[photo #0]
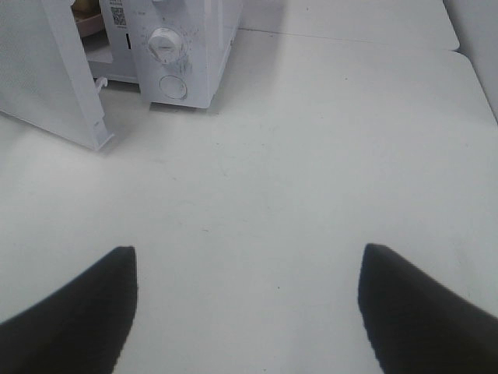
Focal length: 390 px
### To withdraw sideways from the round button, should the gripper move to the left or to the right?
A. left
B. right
B.

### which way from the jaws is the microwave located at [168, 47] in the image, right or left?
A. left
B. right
A.

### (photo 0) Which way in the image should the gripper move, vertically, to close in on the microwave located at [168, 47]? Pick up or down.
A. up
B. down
A.

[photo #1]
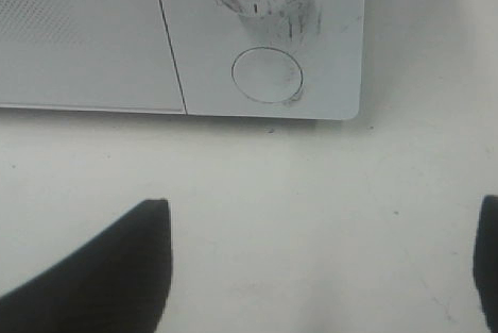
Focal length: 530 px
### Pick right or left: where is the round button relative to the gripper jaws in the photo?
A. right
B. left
B.

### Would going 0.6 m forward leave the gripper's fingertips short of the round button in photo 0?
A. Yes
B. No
B.

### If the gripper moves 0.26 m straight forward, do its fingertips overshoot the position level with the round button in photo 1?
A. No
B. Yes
B.

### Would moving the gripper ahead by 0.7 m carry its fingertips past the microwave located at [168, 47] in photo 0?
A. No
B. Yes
B.

